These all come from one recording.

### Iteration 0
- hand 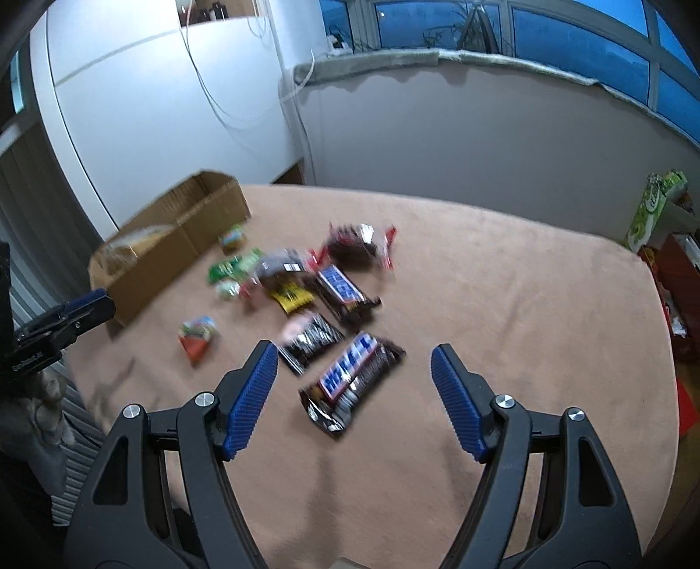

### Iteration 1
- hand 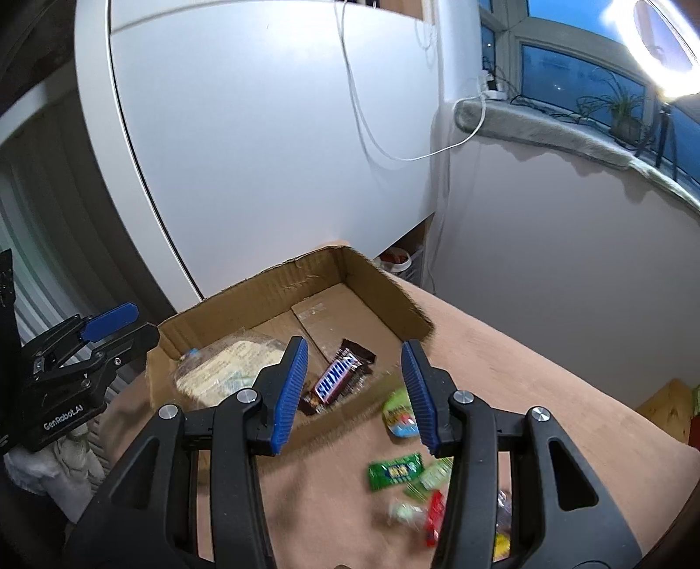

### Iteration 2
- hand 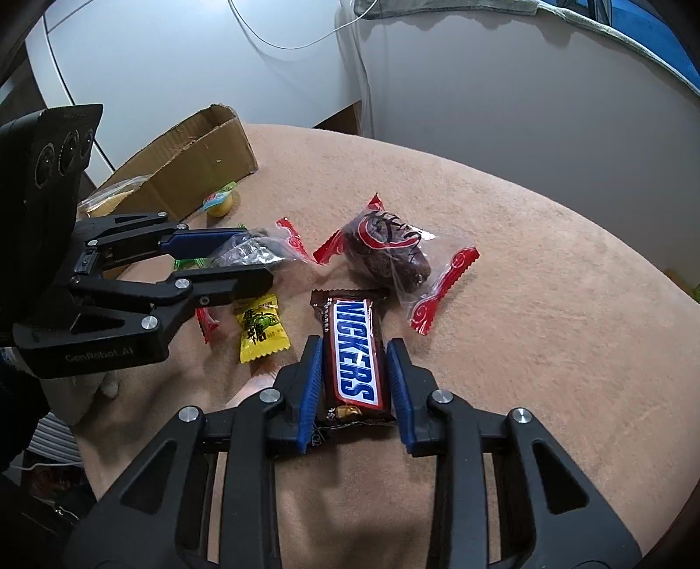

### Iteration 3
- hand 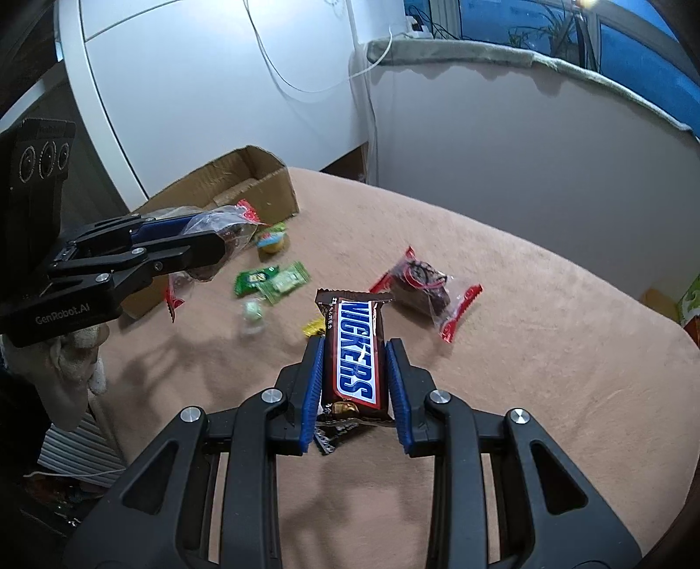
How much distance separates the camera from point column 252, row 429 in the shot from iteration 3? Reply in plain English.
The depth of point column 252, row 429 in the shot from iteration 3 is 2.5 inches.
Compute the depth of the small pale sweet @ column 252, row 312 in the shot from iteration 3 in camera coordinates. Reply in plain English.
The scene depth at the small pale sweet @ column 252, row 312 in the shot from iteration 3 is 8.7 inches.
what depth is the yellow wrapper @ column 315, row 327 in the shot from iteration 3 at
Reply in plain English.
The z-distance from the camera to the yellow wrapper @ column 315, row 327 in the shot from iteration 3 is 8.0 inches.
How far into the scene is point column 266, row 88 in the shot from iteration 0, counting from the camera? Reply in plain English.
The scene depth at point column 266, row 88 in the shot from iteration 0 is 23.3 inches.
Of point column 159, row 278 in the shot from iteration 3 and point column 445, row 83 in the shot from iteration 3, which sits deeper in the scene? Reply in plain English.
Checking point column 159, row 278 in the shot from iteration 3 against point column 445, row 83 in the shot from iteration 3, the farther from the camera turns out to be point column 445, row 83 in the shot from iteration 3.
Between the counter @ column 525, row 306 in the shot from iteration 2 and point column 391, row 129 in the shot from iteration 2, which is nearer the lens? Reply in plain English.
Of point column 391, row 129 in the shot from iteration 2 and the counter @ column 525, row 306 in the shot from iteration 2, the one in front from the camera's view is the counter @ column 525, row 306 in the shot from iteration 2.
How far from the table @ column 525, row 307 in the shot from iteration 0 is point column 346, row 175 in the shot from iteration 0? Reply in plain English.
Between point column 346, row 175 in the shot from iteration 0 and the table @ column 525, row 307 in the shot from iteration 0, the distance is 29.5 inches.
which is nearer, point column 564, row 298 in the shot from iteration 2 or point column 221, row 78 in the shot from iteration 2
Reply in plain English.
Looking at point column 564, row 298 in the shot from iteration 2 and point column 221, row 78 in the shot from iteration 2, the camera sits closer to point column 564, row 298 in the shot from iteration 2.
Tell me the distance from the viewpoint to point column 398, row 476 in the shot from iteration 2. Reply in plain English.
The distance between the camera and point column 398, row 476 in the shot from iteration 2 comes out to 3.7 inches.
